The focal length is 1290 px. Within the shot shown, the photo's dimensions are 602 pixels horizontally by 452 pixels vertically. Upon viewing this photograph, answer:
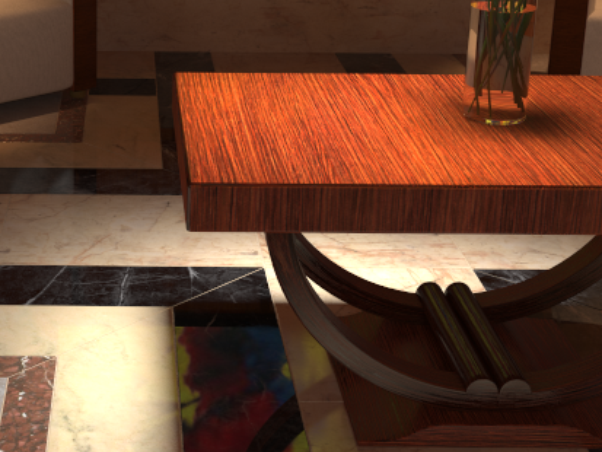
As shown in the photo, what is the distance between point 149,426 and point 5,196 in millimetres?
1293

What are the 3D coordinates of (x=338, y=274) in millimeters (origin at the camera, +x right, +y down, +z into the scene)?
(76, 100, 2739)

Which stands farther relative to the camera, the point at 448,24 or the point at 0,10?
the point at 448,24

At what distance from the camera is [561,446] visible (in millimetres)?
2461

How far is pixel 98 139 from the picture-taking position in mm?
4035

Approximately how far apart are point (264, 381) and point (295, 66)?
101 inches

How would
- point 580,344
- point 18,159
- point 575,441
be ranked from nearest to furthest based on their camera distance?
1. point 575,441
2. point 580,344
3. point 18,159

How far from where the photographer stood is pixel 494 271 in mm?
3214

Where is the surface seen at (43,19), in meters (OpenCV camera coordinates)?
(-0.85, -0.68, 4.19)

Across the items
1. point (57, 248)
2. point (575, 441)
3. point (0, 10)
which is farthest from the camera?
point (0, 10)

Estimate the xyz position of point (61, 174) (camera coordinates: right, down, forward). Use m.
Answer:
(-0.69, -0.15, 3.71)

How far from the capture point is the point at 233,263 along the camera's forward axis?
3168mm

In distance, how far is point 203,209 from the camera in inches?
82.9

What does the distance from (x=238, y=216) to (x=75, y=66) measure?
2.40 meters

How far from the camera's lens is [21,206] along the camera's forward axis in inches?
136

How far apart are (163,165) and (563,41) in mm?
1463

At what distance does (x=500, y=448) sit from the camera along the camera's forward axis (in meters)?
2.45

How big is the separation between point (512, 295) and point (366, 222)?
0.77m

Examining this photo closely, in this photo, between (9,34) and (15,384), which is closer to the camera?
(15,384)

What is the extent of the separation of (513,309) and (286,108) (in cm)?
68

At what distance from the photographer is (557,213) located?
2.19 meters

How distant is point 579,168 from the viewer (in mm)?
2267

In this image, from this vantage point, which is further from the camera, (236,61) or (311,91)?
(236,61)
